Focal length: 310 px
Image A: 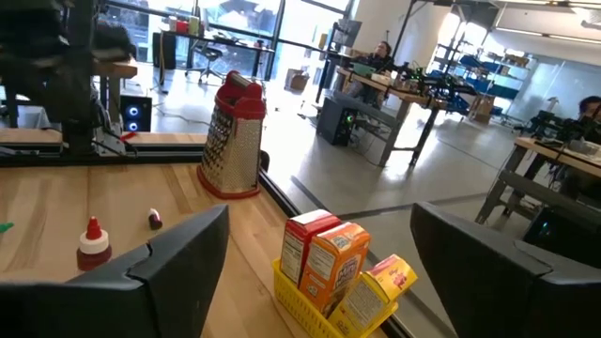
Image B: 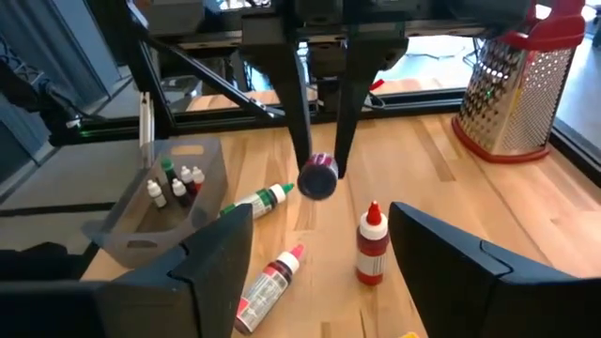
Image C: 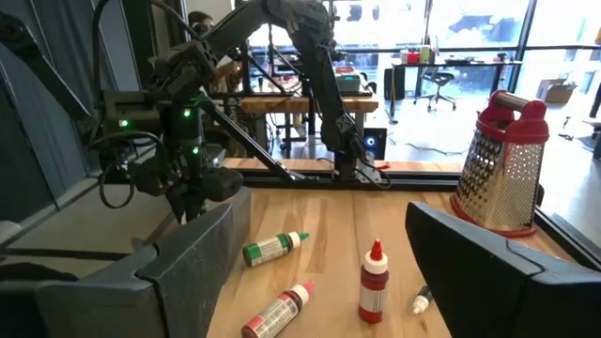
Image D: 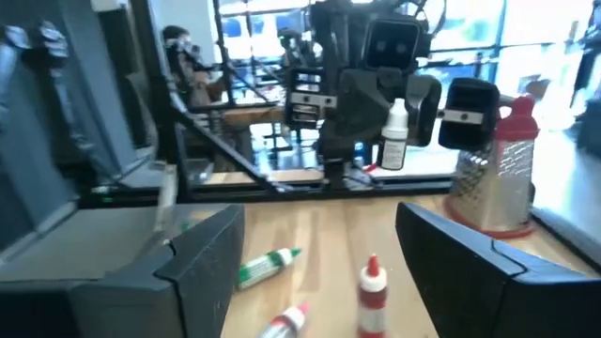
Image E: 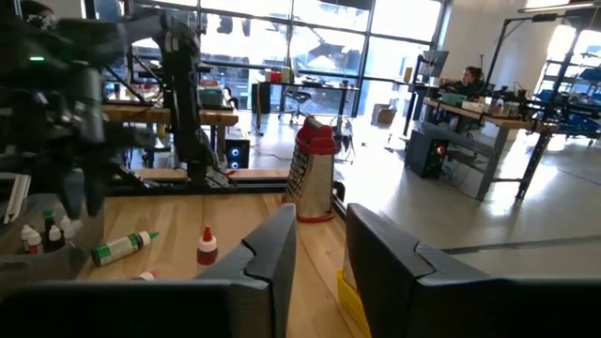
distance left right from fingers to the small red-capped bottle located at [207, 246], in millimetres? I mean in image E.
Left by 156 mm
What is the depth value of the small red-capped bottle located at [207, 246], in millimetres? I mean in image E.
488 mm
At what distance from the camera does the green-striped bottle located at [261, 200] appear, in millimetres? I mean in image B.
444 mm
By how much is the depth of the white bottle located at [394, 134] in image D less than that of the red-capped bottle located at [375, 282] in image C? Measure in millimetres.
169 mm
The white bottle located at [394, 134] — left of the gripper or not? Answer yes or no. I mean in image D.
No
